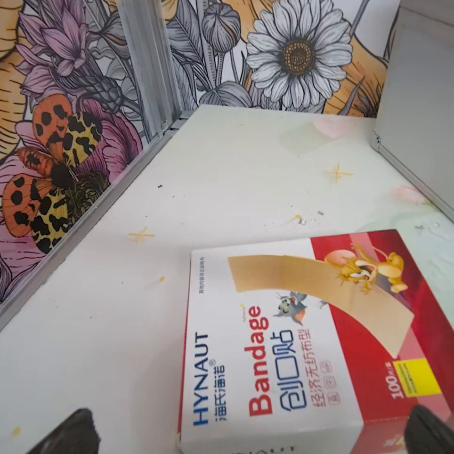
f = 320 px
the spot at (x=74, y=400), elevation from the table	0 millimetres
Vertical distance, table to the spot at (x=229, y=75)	35 millimetres
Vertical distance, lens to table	183 millimetres
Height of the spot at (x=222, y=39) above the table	74 millimetres
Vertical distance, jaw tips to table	81 millimetres
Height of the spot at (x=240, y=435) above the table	44 millimetres
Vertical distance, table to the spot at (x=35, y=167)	34 millimetres
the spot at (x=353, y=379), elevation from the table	45 millimetres
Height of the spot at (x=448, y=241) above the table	0 millimetres
